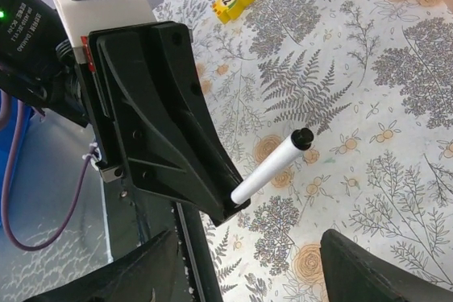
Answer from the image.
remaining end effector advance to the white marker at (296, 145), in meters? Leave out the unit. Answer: 0.026
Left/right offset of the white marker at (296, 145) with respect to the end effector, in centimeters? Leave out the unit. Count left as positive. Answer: -2.0
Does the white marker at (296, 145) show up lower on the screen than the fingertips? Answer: no
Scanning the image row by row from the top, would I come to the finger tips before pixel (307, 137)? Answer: no
